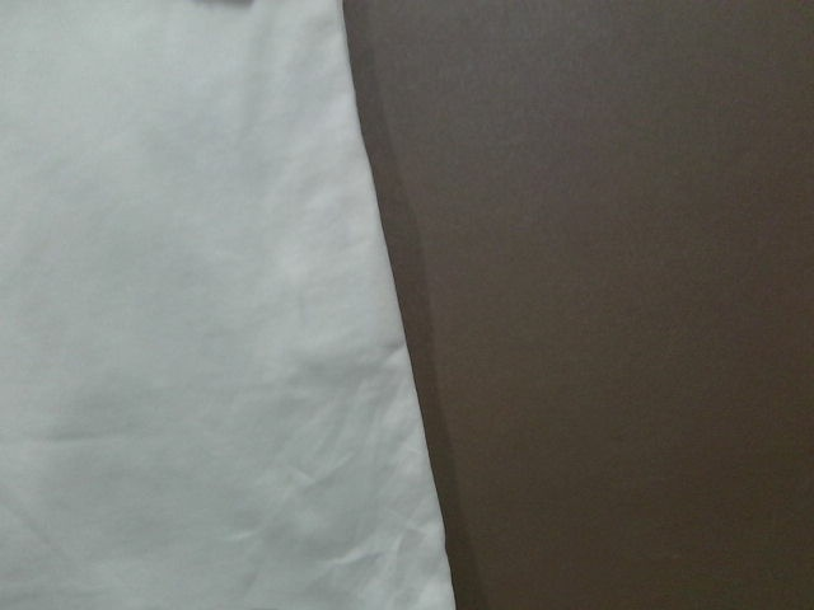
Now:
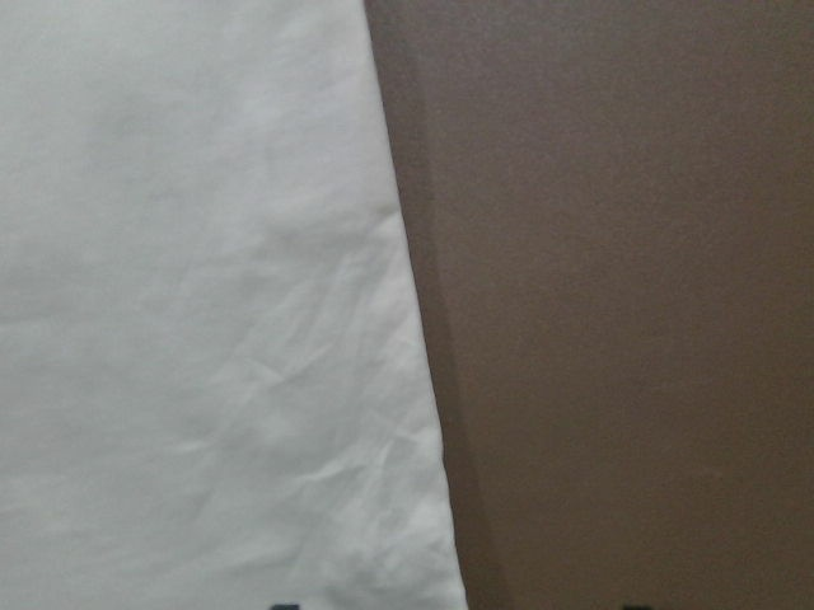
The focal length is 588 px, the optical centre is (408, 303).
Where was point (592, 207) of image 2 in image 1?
[561, 337]
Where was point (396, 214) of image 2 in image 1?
[402, 348]
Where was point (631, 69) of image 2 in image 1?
[590, 223]
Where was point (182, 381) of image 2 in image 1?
[234, 484]
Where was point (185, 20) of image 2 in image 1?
[231, 194]
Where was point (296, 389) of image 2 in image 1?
[325, 489]
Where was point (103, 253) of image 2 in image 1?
[170, 381]
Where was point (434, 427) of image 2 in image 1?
[437, 521]
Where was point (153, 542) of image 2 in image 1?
out of view
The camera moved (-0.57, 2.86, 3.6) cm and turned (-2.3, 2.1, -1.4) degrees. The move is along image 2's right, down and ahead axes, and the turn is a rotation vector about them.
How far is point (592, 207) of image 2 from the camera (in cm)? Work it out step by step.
Same point in image 1: (561, 337)
Lens distortion: small
Corrected for the turn = (561, 337) rotated by (2.3, -2.1, 1.4) degrees = (537, 317)
Shift in y = 317 - 207 = 110 px
Pixels from centre = 317 - 303 = 14 px
Depth = (focal length · move down - pixels from centre · move ahead) / shift = (588 · 2.86 - 14 · 3.6) / 110 = (1681.68 - 50.4) / 110 = 1631.28 / 110 = 14.8 cm
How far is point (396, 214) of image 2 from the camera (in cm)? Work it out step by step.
Same point in image 1: (402, 348)
Lens distortion: small
Corrected for the turn = (402, 348) rotated by (2.3, -2.1, 1.4) degrees = (380, 324)
Shift in y = 324 - 214 = 110 px
Pixels from centre = 324 - 303 = 21 px
Depth = (focal length · move down - pixels from centre · move ahead) / shift = (588 · 2.86 - 21 · 3.6) / 110 = (1681.68 - 75.6) / 110 = 1606.08 / 110 = 14.6 cm
